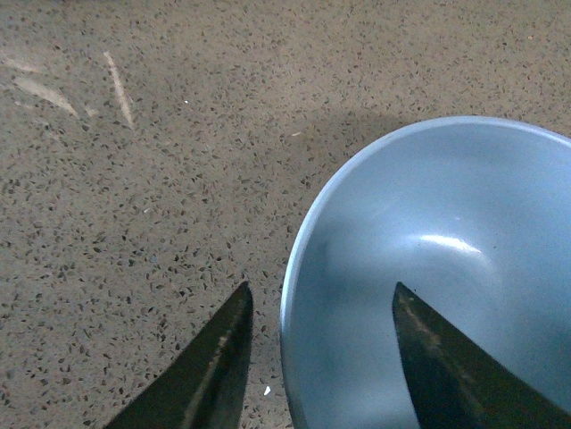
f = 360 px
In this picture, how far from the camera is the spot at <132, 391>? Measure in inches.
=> about 4.9in
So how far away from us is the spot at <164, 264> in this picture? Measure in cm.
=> about 14.1cm
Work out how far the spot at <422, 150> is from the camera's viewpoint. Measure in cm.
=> about 11.0cm
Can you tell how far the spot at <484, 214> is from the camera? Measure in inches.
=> about 5.2in
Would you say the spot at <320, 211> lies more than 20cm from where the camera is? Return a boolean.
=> false
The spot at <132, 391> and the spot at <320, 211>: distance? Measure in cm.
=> about 9.4cm
